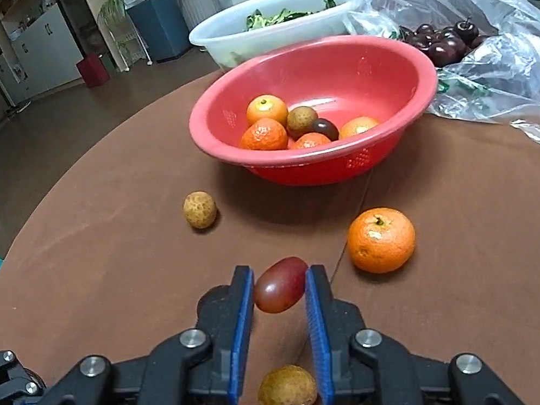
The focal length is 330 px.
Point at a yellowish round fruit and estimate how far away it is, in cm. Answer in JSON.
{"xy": [200, 207], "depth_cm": 23.4}
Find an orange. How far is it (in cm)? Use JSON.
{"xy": [381, 240], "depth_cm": 16.4}
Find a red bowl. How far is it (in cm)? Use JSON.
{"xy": [347, 78], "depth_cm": 30.9}
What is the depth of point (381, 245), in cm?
16.3
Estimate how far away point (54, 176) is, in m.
1.673
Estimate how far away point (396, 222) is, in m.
0.168
